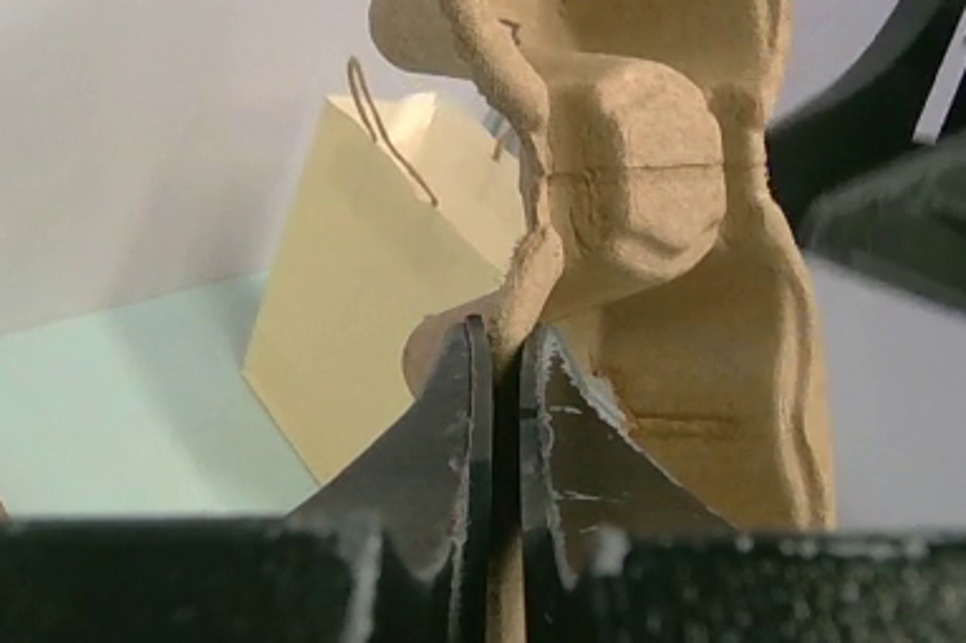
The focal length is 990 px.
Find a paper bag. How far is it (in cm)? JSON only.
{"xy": [402, 230], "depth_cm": 65.4}
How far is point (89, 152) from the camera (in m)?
0.72
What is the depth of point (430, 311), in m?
0.64
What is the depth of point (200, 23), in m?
0.73
